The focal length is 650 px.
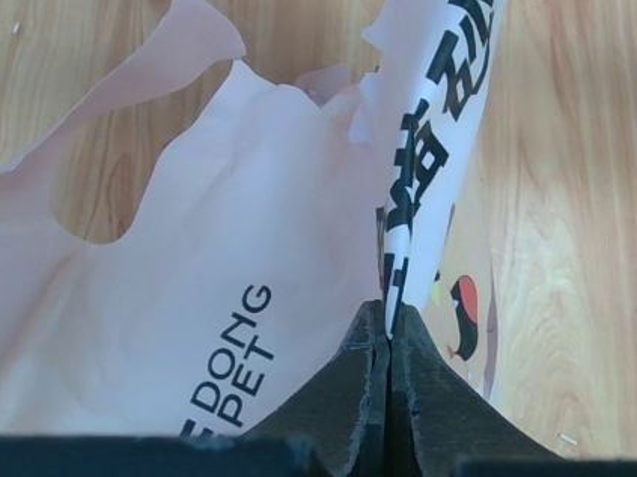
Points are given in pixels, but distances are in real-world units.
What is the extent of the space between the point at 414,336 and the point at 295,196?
6.4cm

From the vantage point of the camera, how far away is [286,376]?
6.42 inches

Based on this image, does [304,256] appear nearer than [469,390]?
No

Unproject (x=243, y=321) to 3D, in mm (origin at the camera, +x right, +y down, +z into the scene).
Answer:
(-19, 21, 170)

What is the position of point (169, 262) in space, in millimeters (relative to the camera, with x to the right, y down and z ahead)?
(-39, 6, 179)

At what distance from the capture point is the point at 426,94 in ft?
0.420

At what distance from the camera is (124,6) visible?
0.315m

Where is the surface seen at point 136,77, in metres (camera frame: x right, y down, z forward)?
(-0.081, -0.072, 0.303)

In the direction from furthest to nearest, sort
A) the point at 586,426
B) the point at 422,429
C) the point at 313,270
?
the point at 586,426
the point at 313,270
the point at 422,429

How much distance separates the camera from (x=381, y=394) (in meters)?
0.094

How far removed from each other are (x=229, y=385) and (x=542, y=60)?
0.842 feet

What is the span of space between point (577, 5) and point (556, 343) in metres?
0.187

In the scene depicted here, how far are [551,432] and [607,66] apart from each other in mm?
197

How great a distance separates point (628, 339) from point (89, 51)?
0.292m

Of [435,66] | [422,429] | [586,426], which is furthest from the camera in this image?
[586,426]

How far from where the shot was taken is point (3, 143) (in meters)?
0.297

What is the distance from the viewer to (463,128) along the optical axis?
0.146m

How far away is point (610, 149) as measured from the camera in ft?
1.085

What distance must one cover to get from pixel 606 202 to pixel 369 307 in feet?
0.773

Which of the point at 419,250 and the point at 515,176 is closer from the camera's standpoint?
the point at 419,250

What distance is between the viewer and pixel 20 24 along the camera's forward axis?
1.010 ft

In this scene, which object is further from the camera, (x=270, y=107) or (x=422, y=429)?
(x=270, y=107)

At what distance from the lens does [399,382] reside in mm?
97
